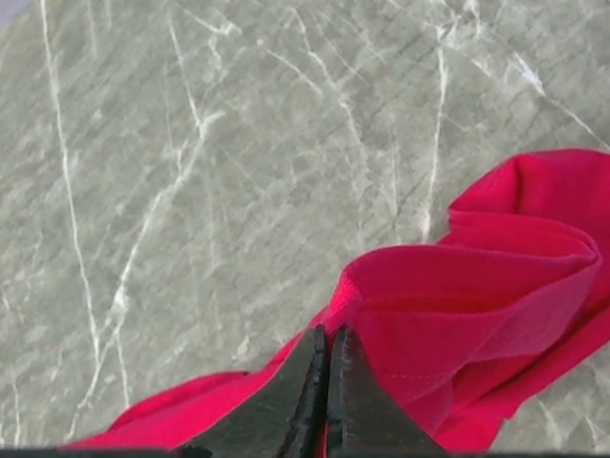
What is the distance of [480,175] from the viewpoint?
356 mm

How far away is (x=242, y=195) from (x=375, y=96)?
4.30 inches

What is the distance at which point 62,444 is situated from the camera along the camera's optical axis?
1.421ft

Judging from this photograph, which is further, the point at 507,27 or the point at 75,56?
the point at 75,56

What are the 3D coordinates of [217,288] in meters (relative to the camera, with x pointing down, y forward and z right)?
(0.040, 0.409, -0.058)

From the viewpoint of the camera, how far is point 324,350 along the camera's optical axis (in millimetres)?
126

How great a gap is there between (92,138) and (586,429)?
39.3 cm

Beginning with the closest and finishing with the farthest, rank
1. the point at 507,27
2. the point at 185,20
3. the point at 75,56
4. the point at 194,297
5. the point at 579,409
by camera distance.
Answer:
the point at 579,409
the point at 507,27
the point at 194,297
the point at 185,20
the point at 75,56

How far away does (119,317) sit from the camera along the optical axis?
43.5 centimetres

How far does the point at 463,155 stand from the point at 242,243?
0.504ft

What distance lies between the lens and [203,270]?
41.6 cm

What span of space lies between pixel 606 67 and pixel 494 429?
0.214 meters

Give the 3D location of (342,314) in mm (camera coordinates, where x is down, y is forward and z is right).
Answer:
(21, 148, 9)

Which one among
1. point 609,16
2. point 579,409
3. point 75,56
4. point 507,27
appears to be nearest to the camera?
point 579,409

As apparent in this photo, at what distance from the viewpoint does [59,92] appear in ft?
1.632

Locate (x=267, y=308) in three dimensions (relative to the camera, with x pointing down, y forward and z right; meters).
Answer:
(0.051, 0.392, -0.024)

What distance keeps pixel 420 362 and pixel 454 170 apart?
0.214 m

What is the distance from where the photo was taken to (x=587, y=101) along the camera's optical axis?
1.116ft

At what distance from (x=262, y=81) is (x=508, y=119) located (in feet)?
0.554

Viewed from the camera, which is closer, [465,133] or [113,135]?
[465,133]

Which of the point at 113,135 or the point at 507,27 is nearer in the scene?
the point at 507,27

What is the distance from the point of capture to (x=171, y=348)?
0.414 m

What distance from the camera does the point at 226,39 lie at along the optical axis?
0.445m
